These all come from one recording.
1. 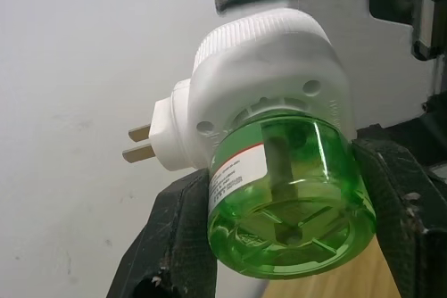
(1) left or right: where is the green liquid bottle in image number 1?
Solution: right
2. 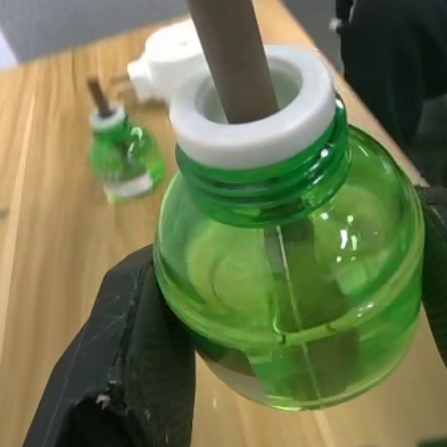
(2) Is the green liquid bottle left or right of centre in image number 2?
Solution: left
